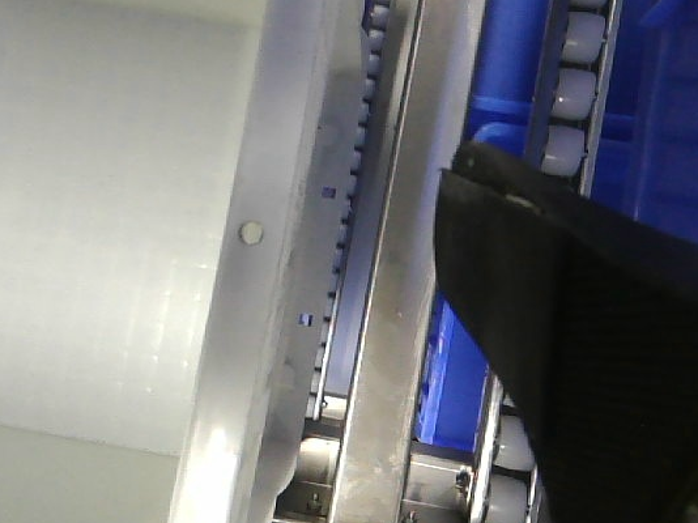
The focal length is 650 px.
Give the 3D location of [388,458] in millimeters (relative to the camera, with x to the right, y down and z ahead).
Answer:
(22, 109, 361)

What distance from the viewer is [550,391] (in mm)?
97

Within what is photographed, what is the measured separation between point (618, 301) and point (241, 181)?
11.7cm

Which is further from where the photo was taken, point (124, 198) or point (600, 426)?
point (124, 198)

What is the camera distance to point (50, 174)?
0.387 m

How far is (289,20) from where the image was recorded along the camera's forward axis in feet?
0.588

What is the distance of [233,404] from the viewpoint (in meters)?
0.175

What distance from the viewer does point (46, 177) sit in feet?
1.271

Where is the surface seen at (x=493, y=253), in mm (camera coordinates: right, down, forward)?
(25, -1, 112)

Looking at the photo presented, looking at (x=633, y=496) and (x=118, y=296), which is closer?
(x=633, y=496)

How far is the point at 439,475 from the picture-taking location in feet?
1.229

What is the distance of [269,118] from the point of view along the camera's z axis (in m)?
0.177

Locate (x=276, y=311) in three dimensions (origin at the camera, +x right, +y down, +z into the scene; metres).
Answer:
(-0.020, 0.014, 0.183)

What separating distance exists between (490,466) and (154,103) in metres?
0.284

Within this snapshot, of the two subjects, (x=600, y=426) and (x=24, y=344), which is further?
(x=24, y=344)

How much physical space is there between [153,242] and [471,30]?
0.737ft

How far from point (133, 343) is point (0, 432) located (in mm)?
89

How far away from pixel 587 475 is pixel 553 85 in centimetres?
33.7

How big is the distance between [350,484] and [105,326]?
166mm

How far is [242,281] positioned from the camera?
175 mm

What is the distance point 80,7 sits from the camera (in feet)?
1.264

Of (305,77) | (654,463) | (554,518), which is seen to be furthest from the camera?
(305,77)

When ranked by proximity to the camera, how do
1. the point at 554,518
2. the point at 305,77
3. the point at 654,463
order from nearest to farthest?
the point at 654,463 → the point at 554,518 → the point at 305,77
